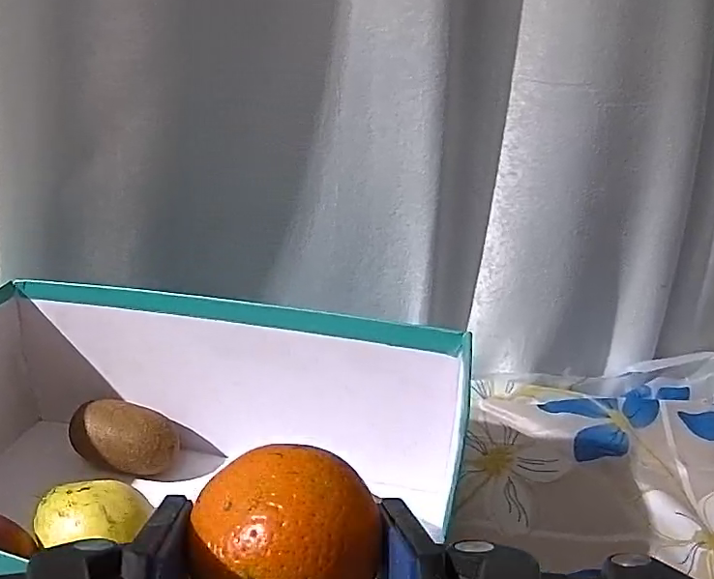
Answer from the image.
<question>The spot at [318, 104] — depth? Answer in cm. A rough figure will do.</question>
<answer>46 cm</answer>
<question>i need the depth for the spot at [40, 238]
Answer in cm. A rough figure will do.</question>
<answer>45 cm</answer>
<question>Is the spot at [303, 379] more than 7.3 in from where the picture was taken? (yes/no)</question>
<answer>Yes</answer>
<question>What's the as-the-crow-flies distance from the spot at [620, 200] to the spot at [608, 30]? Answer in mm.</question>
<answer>118 mm</answer>
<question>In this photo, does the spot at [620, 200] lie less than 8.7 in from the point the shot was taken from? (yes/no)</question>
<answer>No</answer>
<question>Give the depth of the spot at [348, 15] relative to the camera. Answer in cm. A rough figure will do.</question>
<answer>43 cm</answer>
